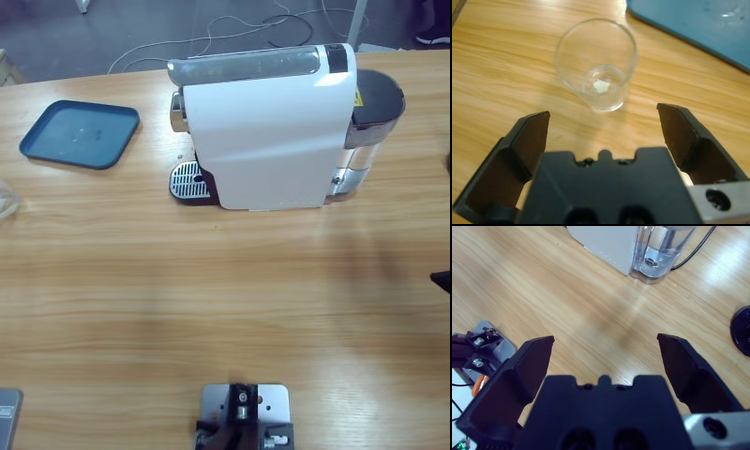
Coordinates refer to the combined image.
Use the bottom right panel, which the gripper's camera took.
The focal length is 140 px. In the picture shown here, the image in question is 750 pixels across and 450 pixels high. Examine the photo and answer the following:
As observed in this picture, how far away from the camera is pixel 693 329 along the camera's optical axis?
0.281m

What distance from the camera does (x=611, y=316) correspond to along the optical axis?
0.294m

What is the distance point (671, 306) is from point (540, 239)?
346mm

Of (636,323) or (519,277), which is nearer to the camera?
(636,323)

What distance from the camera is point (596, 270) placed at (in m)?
0.310

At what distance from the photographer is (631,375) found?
0.276 meters

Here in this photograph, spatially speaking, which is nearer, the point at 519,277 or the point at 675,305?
the point at 675,305

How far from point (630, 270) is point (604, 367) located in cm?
20.4

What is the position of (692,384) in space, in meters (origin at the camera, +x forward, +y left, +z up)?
(0.081, -0.052, -0.023)

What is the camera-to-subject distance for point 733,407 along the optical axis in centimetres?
5.8

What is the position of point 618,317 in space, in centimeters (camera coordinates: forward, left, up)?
(29.3, -3.0, 5.7)

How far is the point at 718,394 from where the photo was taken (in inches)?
2.62

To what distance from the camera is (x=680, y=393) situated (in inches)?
3.56

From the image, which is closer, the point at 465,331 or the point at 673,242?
the point at 673,242

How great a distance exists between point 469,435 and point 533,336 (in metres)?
0.271

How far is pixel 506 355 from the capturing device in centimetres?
28.7

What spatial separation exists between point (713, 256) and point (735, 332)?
17.4cm
